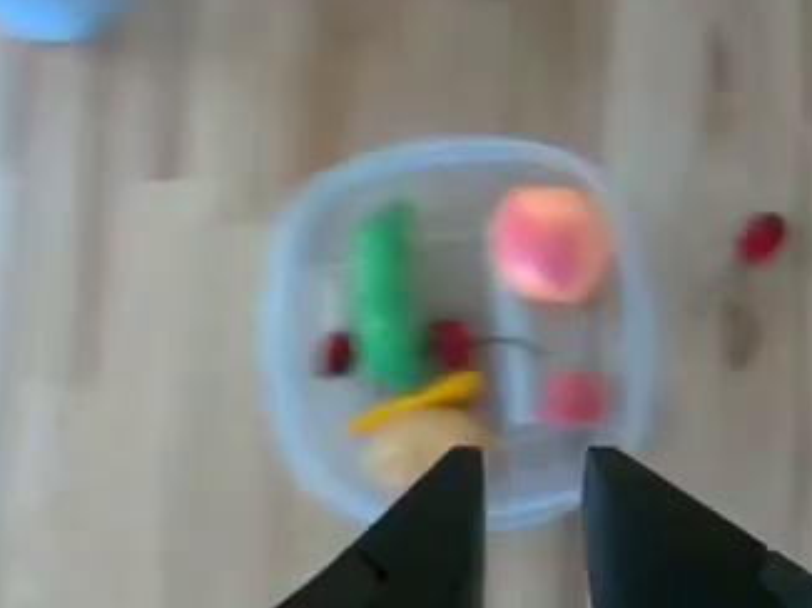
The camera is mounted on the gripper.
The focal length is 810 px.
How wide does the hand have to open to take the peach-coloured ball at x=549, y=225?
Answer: Approximately 0.052 m.
